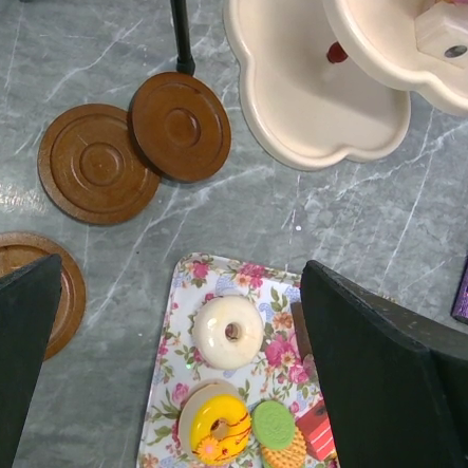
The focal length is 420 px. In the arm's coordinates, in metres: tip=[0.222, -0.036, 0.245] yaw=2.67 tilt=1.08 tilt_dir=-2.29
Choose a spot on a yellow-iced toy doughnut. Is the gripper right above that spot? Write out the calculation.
Yellow-iced toy doughnut: at (218, 426)
Where the gripper would land: (77, 271)
Offset right in the picture ≈ 0.133 m
Offset up in the picture ≈ -0.141 m
Picture right, in the arm's axes = (cos(yaw), sin(yaw)) = (cos(2.67), sin(2.67)) = (-0.891, 0.454)
Picture up, in the arm's axes = (-sin(yaw), cos(yaw)) = (-0.454, -0.891)
Move = offset right × picture right + offset up × picture up = 0.133 × (-0.891, 0.454) + (-0.141) × (-0.454, -0.891) = (-0.054, 0.186) m
New position = tip + move = (0.222, -0.036) + (-0.054, 0.186) = (0.168, 0.150) m
Distance to move = √((-0.054)² + 0.186²) = 0.194 m
Lined up (within 0.02 m)? 0.194 ≥ 0.02, so no
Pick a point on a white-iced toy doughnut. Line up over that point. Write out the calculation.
White-iced toy doughnut: at (229, 331)
Where the gripper would land: (77, 271)
Offset right in the picture ≈ 0.145 m
Offset up in the picture ≈ -0.055 m
Picture right, in the arm's axes = (cos(yaw), sin(yaw)) = (cos(2.67), sin(2.67)) = (-0.891, 0.454)
Picture up, in the arm's axes = (-sin(yaw), cos(yaw)) = (-0.454, -0.891)
Move = offset right × picture right + offset up × picture up = 0.145 × (-0.891, 0.454) + (-0.055) × (-0.454, -0.891) = (-0.104, 0.115) m
New position = tip + move = (0.222, -0.036) + (-0.104, 0.115) = (0.118, 0.079) m
Distance to move = √((-0.104)² + 0.115²) = 0.155 m
Lined up before moving (within 0.02 m)? 0.155 ≥ 0.02, so no
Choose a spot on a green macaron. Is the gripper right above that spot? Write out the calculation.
Green macaron: at (274, 422)
Where the gripper would land: (77, 271)
Offset right in the picture ≈ 0.192 m
Offset up in the picture ≈ -0.143 m
Picture right, in the arm's axes = (cos(yaw), sin(yaw)) = (cos(2.67), sin(2.67)) = (-0.891, 0.454)
Picture up, in the arm's axes = (-sin(yaw), cos(yaw)) = (-0.454, -0.891)
Move = offset right × picture right + offset up × picture up = 0.192 × (-0.891, 0.454) + (-0.143) × (-0.454, -0.891) = (-0.106, 0.215) m
New position = tip + move = (0.222, -0.036) + (-0.106, 0.215) = (0.116, 0.179) m
Distance to move = √((-0.106)² + 0.215²) = 0.240 m
Lined up (within 0.02 m)? 0.240 ≥ 0.02, so no
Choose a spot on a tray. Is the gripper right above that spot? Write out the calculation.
Tray: at (256, 279)
Where the gripper would land: (77, 271)
Offset right in the picture ≈ 0.182 m
Offset up in the picture ≈ -0.005 m
Picture right, in the arm's axes = (cos(yaw), sin(yaw)) = (cos(2.67), sin(2.67)) = (-0.891, 0.454)
Picture up, in the arm's axes = (-sin(yaw), cos(yaw)) = (-0.454, -0.891)
Move = offset right × picture right + offset up × picture up = 0.182 × (-0.891, 0.454) + (-0.005) × (-0.454, -0.891) = (-0.160, 0.087) m
New position = tip + move = (0.222, -0.036) + (-0.160, 0.087) = (0.062, 0.051) m
Distance to move = √((-0.160)² + 0.087²) = 0.182 m
Lined up (within 0.02 m)? 0.182 ≥ 0.02, so no
